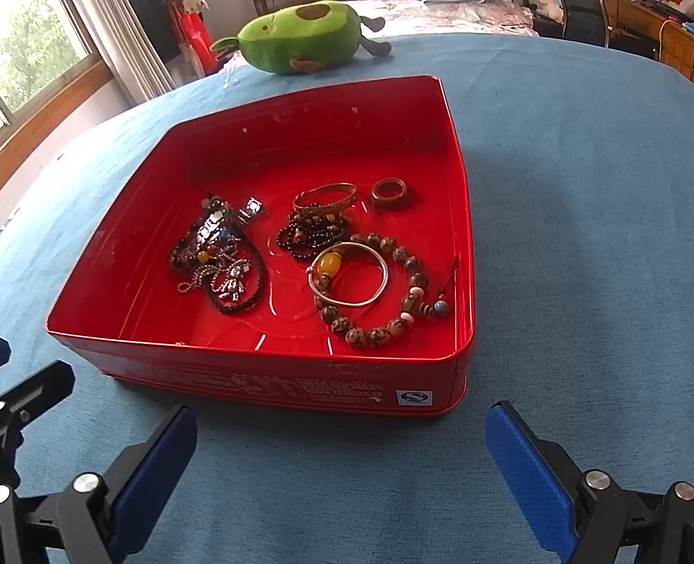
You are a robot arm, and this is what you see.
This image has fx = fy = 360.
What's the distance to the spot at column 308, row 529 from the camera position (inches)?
About 5.6 in.
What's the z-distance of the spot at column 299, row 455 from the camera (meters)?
About 0.168 m.
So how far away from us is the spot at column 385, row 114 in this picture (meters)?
About 0.273 m.
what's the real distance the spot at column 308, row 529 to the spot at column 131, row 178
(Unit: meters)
About 0.285 m.
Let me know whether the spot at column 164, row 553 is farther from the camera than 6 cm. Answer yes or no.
Yes.
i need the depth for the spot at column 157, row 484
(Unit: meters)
About 0.073 m.
